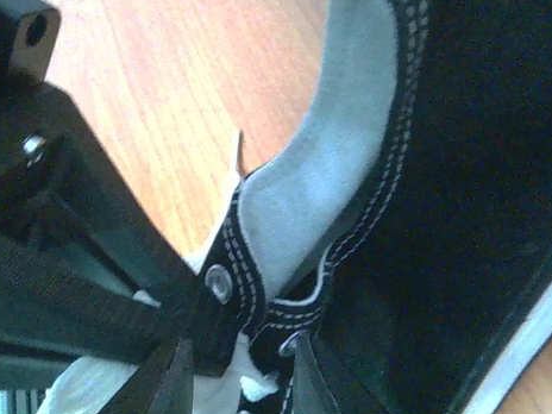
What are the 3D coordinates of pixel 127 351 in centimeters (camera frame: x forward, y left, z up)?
(9.3, 3.0, -3.0)

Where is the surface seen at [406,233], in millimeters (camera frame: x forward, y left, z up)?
(114, -31, -6)

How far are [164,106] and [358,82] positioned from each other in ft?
0.56

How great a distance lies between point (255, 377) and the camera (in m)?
0.12

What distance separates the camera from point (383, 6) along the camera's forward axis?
0.260ft

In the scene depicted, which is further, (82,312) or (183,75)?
(183,75)

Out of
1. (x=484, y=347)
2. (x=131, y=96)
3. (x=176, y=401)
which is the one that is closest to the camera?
(x=176, y=401)

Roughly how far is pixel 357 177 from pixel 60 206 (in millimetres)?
75

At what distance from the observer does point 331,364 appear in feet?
0.25

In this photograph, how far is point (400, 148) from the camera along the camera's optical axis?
0.11 meters

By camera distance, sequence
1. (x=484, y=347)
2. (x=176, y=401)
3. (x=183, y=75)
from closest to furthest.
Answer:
1. (x=176, y=401)
2. (x=484, y=347)
3. (x=183, y=75)

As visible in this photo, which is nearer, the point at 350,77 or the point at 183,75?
the point at 350,77

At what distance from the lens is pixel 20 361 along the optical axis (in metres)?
0.09

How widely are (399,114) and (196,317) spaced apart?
0.207 ft

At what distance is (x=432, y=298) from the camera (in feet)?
0.35

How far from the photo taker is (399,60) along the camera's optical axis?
3.39 inches

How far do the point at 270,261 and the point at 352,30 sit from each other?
0.195ft

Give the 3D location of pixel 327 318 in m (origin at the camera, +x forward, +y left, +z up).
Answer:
(0.130, -0.014, -0.031)

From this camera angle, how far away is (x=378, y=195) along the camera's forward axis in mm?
116

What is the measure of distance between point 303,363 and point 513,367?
52 mm

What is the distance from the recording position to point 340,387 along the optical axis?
0.07m

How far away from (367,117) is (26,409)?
1.079 feet
